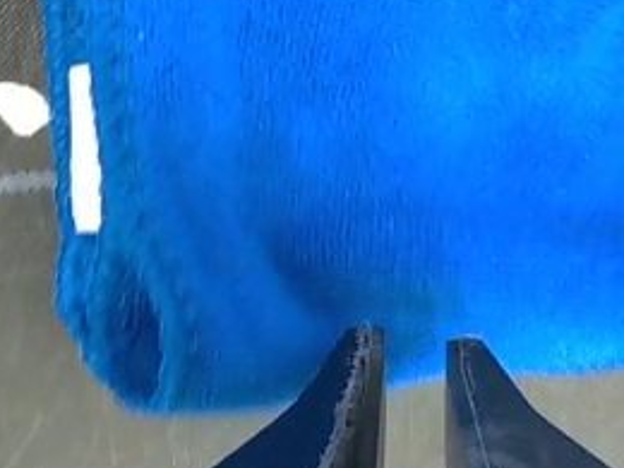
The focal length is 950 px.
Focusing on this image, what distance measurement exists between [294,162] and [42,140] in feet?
0.132

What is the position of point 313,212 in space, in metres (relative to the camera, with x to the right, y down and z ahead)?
(0.000, -0.004, 0.155)

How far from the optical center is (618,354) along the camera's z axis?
0.167m

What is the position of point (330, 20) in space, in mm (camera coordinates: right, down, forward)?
(3, -33, 147)

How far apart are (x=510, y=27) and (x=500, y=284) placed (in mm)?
44

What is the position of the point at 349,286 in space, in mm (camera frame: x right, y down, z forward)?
(6, 9, 159)

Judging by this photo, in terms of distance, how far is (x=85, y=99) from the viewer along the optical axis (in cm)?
14.6

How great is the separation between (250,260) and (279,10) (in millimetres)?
40

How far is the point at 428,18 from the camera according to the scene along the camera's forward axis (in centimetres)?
14.8

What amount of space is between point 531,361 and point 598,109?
46mm

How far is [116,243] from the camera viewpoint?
0.495 ft

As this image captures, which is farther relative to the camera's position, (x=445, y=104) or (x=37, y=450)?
(x=37, y=450)

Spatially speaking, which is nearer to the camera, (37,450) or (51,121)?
(51,121)

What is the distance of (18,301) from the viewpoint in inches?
6.53

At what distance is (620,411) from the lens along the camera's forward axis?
0.643 ft

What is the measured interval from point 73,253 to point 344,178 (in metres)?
0.044

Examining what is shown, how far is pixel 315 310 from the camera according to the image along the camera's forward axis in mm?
159

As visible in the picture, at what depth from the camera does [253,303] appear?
6.19 inches

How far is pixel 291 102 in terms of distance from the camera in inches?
5.90

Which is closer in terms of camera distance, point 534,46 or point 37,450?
point 534,46
